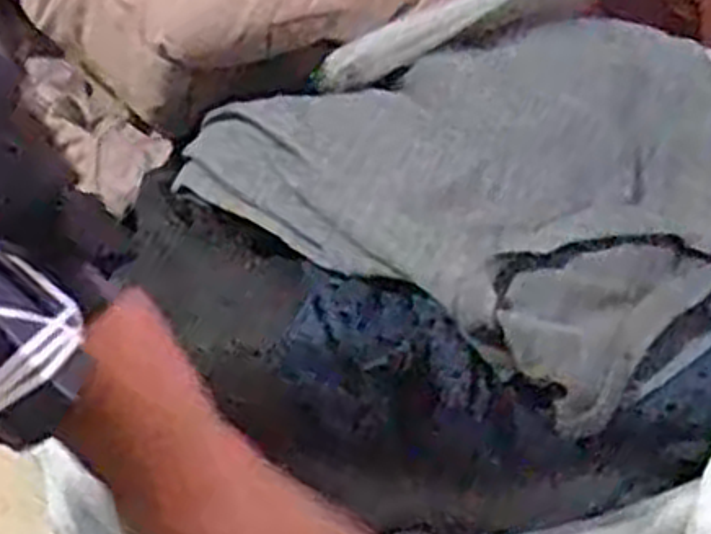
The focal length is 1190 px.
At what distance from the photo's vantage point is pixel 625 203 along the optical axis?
605 millimetres

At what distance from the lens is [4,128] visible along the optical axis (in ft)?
1.110

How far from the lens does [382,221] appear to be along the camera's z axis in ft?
1.940

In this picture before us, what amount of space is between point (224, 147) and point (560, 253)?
0.626 ft

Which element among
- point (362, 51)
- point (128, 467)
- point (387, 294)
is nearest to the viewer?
point (128, 467)

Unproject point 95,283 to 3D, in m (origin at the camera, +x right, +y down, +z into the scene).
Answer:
(-0.078, 0.005, 0.353)

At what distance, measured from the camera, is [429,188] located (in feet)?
2.006

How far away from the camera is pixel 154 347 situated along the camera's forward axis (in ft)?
1.196

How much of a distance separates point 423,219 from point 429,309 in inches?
1.96

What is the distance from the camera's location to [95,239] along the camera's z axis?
0.350 meters

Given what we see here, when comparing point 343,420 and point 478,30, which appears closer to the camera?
point 343,420

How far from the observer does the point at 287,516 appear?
14.53 inches

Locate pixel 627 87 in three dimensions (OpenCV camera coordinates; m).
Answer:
(0.150, -0.099, 0.670)

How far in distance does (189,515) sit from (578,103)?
376 millimetres

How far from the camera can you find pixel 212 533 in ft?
1.183

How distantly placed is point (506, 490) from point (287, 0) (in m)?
0.290

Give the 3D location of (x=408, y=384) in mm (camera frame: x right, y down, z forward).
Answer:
(26, 57, 585)

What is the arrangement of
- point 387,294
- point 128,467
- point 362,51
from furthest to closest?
point 362,51, point 387,294, point 128,467

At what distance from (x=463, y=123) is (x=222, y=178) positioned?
0.133 m

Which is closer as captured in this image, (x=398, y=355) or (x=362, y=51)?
(x=398, y=355)

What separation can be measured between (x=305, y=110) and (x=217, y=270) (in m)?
0.113

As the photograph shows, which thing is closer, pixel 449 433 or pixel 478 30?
pixel 449 433

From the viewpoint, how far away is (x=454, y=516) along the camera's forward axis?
59.3 cm
